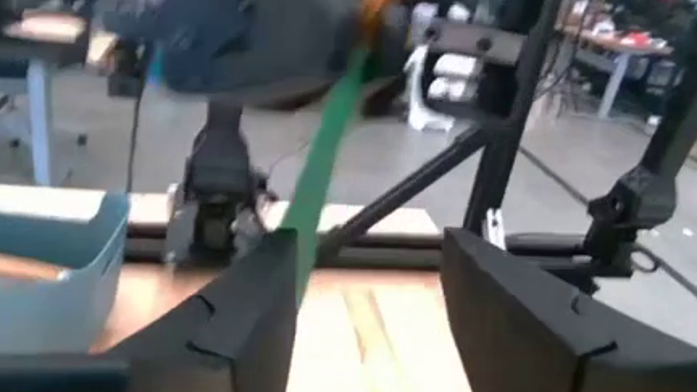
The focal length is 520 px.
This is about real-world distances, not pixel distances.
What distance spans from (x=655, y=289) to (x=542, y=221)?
656 millimetres

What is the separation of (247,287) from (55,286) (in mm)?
434

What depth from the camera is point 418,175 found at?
2.301ft

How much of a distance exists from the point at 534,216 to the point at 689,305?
86.4 cm

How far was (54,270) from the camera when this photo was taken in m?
0.552

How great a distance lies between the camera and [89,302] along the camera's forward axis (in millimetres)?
488

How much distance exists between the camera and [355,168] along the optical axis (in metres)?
3.354

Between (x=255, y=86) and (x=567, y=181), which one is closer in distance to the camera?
(x=255, y=86)

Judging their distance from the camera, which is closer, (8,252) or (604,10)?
(8,252)

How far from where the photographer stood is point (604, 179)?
3839 millimetres

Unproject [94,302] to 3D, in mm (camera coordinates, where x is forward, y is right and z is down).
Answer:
(501, -247, 103)

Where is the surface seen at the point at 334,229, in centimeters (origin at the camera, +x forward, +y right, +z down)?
(73.3, -2.0, 4.6)

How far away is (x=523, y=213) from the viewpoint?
10.309 ft

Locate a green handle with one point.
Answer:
(325,168)

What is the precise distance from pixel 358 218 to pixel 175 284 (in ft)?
0.832

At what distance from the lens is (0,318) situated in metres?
0.443

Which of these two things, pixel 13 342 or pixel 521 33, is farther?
pixel 13 342

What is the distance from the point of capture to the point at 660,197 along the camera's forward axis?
30.64 inches
